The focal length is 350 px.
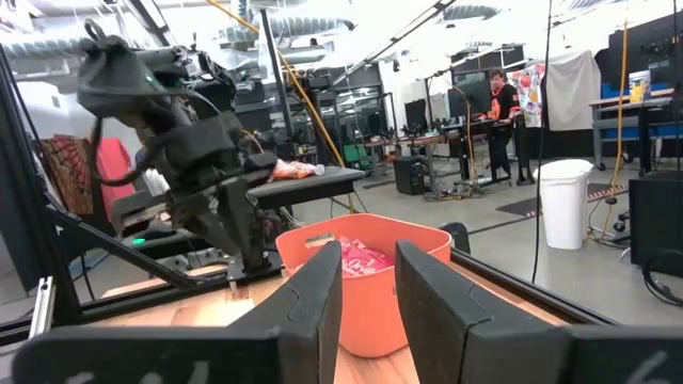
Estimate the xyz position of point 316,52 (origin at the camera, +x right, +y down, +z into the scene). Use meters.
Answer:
(-0.348, -2.108, 5.123)

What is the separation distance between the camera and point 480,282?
0.568 meters

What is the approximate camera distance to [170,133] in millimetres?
357

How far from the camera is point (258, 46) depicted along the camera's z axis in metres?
4.923

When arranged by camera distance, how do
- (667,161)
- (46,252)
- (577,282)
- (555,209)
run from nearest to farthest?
(46,252), (577,282), (555,209), (667,161)

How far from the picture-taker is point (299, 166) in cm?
119.9

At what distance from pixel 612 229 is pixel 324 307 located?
130.30 inches

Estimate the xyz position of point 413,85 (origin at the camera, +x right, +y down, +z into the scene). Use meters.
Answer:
(1.179, -1.729, 5.489)

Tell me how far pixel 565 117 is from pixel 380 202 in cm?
277.9

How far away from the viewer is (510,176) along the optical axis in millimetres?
4575

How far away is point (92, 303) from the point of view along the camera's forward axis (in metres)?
0.709

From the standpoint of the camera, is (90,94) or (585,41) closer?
(90,94)

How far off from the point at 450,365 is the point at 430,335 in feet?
0.033

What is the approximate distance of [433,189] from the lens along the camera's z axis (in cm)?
453.1

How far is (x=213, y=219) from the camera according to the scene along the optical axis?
14.46 inches

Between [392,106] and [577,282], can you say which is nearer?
[577,282]

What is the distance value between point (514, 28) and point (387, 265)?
19.404 feet

